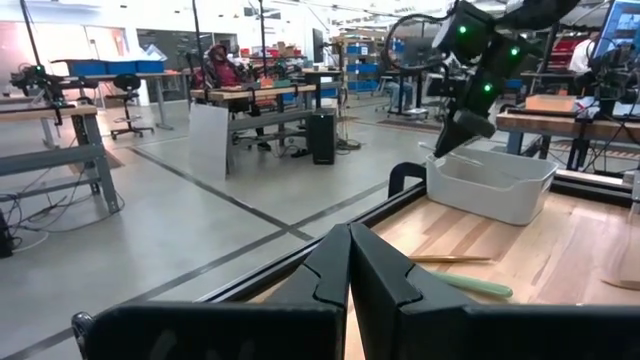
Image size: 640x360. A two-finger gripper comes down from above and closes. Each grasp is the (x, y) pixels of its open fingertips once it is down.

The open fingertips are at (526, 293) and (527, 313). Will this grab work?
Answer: No

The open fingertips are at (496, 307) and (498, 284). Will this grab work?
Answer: Yes

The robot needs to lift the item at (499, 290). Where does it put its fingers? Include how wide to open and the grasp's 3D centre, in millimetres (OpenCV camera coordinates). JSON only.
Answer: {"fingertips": [[489, 309], [491, 278]], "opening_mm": 59, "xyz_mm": [193, 126, 369]}

